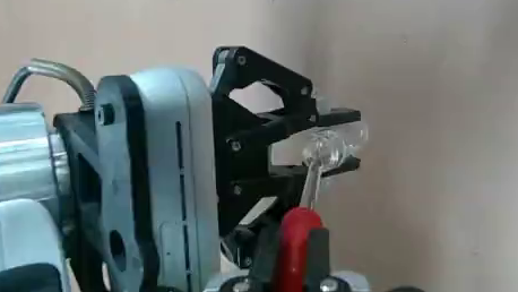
Question: In 3D, how far are the fingertips from the red dropper near column 295, row 250? (in mm) Digits only.
Answer: 15

